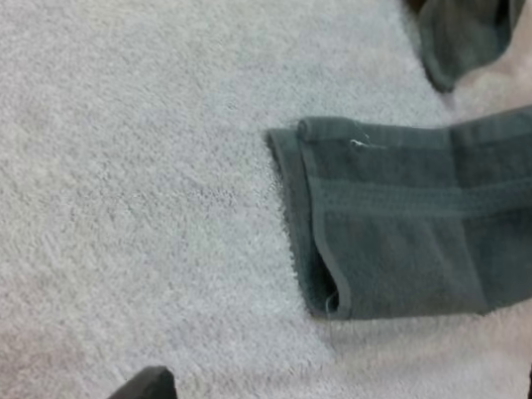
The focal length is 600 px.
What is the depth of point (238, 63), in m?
0.36
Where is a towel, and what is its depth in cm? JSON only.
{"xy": [468, 217], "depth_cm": 44.0}
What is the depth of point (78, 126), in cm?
29.0
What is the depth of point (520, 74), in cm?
56.1
